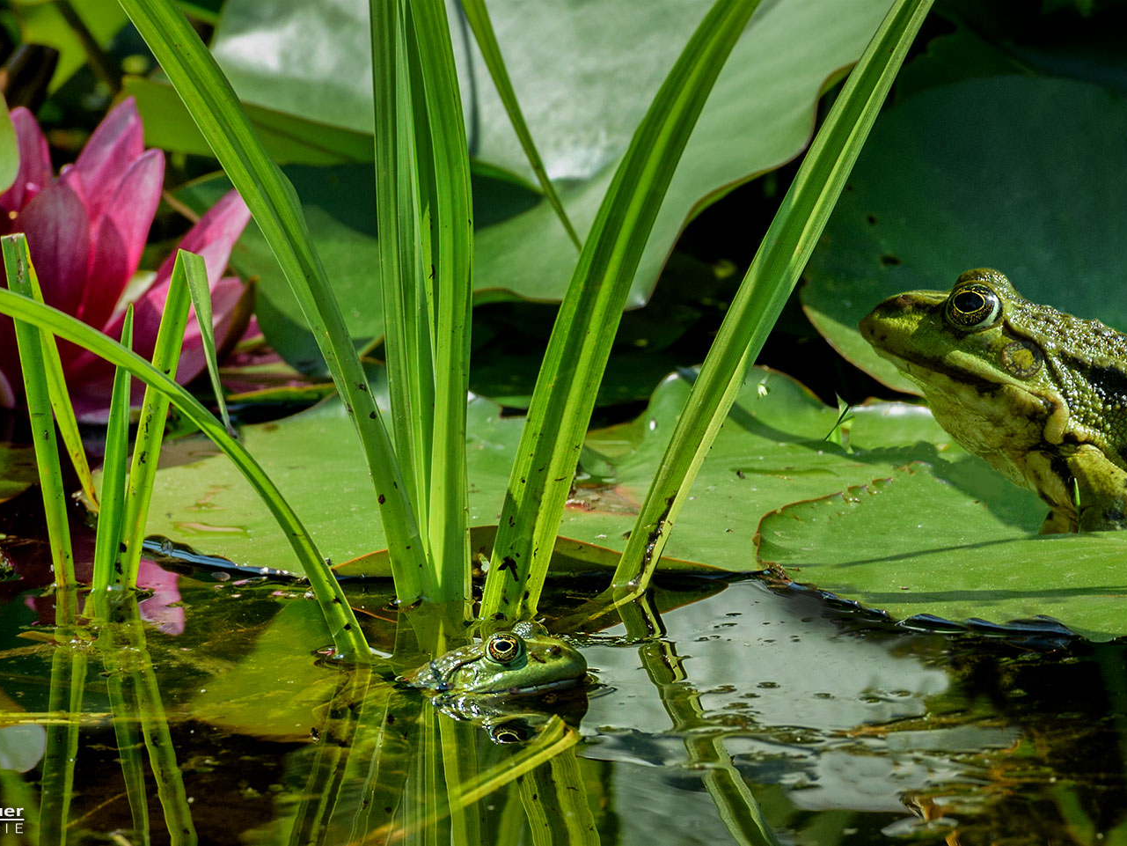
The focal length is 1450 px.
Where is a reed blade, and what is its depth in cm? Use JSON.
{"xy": [40, 412], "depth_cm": 18.2}
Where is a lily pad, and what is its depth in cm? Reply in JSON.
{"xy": [606, 492], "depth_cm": 22.1}
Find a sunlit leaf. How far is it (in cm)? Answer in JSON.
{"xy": [1091, 239], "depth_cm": 29.0}
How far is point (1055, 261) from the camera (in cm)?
28.7
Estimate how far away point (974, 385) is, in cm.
23.3
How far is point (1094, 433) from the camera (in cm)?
23.5
